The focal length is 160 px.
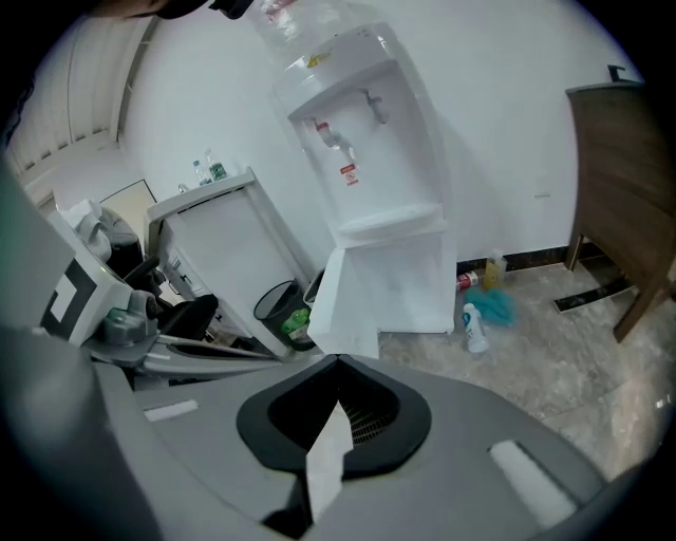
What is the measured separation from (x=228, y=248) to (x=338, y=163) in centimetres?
52.9

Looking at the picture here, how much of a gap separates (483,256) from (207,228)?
1.079 metres

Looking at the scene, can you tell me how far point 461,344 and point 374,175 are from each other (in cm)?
55.9

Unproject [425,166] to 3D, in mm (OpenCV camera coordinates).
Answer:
(165, -201, 251)

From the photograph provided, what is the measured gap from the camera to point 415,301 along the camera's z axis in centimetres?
48.0

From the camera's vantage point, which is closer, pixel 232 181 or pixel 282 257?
pixel 232 181

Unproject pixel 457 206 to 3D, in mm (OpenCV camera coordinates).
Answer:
(416, -228, 461)

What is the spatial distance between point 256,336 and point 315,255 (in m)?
0.462

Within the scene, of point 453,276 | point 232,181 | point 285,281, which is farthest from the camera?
point 285,281

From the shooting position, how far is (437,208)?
0.912ft

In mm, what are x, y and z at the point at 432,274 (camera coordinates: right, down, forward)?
(259, 7, 405)

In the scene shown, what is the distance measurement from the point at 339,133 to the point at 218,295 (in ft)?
2.061

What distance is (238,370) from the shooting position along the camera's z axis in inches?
3.33

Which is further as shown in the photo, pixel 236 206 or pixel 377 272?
pixel 236 206

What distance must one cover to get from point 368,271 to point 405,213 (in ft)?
0.679

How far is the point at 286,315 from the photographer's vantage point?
2.079 ft

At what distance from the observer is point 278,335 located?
0.661m

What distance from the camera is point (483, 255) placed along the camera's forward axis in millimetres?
513

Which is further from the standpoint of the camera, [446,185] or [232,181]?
[232,181]

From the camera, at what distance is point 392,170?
284mm

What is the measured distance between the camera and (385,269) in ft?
1.475

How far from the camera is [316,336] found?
8.63 inches

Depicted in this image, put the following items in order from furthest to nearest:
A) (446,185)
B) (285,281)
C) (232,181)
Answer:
(285,281) > (232,181) > (446,185)
